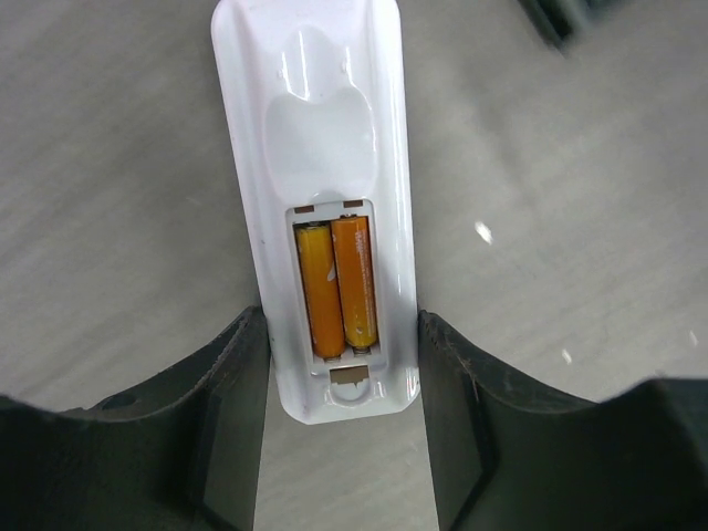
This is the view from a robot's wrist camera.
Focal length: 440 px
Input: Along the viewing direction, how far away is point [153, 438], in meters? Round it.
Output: 0.06 meters
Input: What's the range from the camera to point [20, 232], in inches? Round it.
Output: 6 inches
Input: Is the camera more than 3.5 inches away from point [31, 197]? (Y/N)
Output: Y
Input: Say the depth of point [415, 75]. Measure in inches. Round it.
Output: 5 inches
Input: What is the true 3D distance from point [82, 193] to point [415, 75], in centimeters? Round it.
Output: 11 centimeters
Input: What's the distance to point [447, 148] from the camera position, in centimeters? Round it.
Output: 14 centimeters
